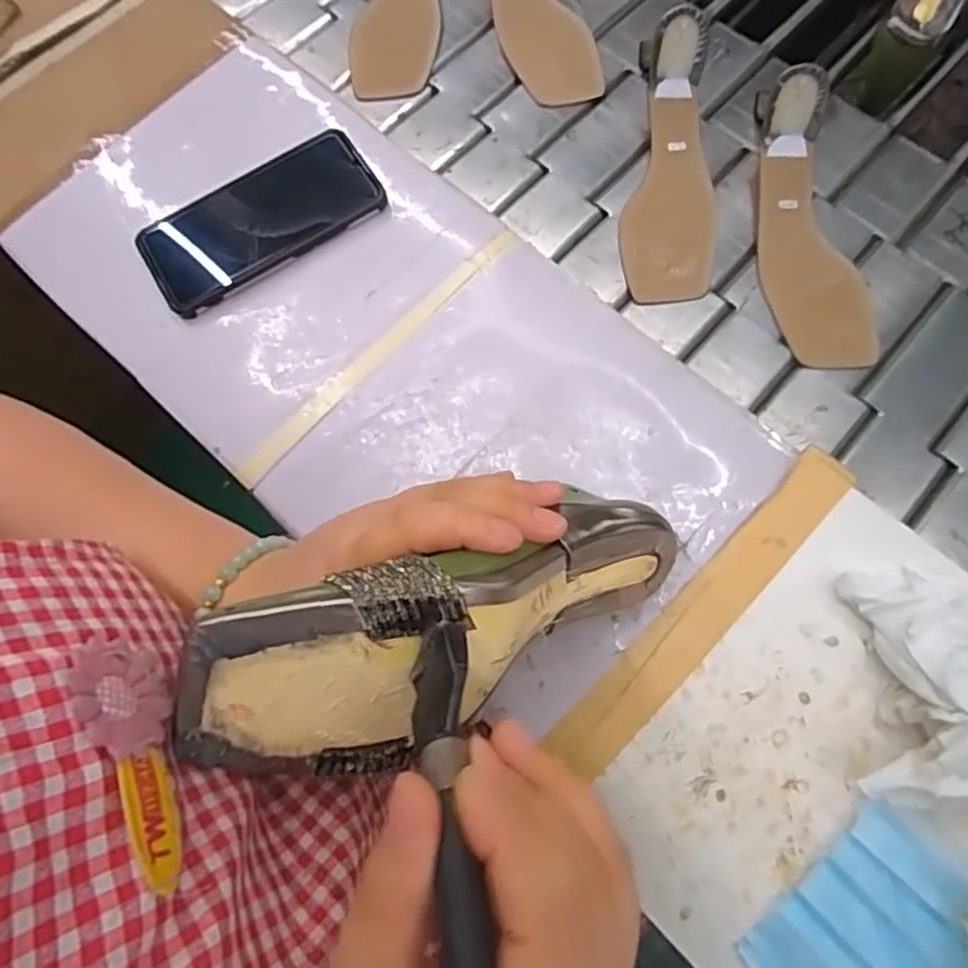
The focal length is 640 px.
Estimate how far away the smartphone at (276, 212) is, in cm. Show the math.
Edges: (154, 281), (367, 165)
Real size across the line of sight ≈ 17.1 cm
Apparent size = √((367 - 154)² + (281 - 165)²) = 243 px
Distance from the camera = focal length · real size / apparent size = 640 · 17.1 / 243 = 45.0 cm
